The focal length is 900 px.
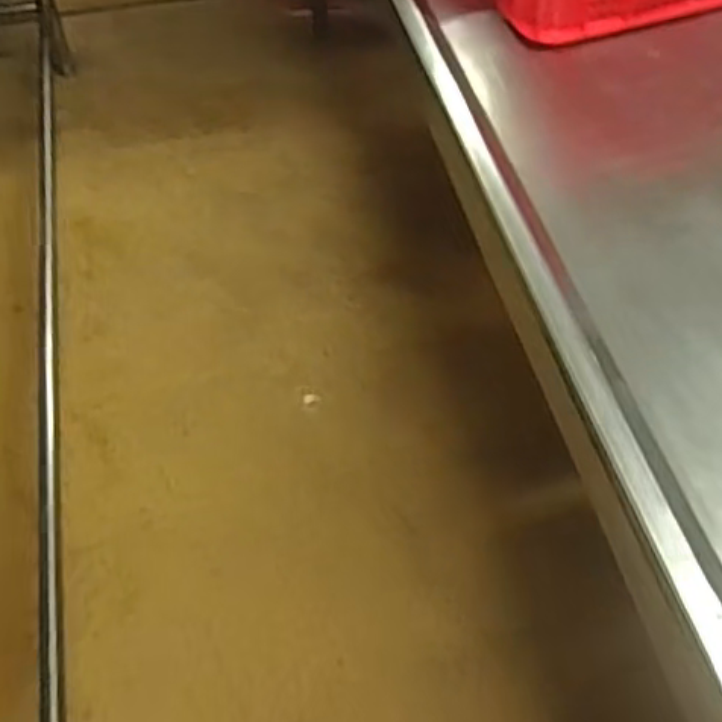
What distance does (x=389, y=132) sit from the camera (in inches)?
85.01

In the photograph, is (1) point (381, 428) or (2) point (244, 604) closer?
(2) point (244, 604)

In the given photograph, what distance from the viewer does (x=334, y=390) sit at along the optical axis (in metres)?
1.774

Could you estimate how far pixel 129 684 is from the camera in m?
1.480

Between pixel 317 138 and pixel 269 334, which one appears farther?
pixel 317 138

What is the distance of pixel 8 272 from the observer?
1.933 metres

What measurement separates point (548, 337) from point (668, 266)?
0.170 meters

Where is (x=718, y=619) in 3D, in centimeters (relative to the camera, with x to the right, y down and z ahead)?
(25.8, 18.5, 65.4)

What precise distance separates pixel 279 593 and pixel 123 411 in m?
0.483

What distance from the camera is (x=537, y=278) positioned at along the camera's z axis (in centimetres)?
86.3

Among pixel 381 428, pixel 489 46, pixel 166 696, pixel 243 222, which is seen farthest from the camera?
pixel 243 222

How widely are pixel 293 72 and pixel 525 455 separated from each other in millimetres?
1406

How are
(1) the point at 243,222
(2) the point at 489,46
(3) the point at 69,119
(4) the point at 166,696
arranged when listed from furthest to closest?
(3) the point at 69,119 > (1) the point at 243,222 > (4) the point at 166,696 > (2) the point at 489,46

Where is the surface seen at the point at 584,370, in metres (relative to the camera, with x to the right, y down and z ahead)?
(0.200, 0.008, 0.792)

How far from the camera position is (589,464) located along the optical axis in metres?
0.813

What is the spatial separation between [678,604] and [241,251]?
1.500m

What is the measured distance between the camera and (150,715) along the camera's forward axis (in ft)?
4.797

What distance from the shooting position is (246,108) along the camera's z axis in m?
2.410

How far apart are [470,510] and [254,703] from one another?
43.0 centimetres

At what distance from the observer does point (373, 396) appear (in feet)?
5.708

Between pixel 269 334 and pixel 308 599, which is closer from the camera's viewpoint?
pixel 308 599

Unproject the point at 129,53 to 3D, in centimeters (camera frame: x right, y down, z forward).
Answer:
(-66.9, -89.8, 263.2)

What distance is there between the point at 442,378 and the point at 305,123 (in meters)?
0.936
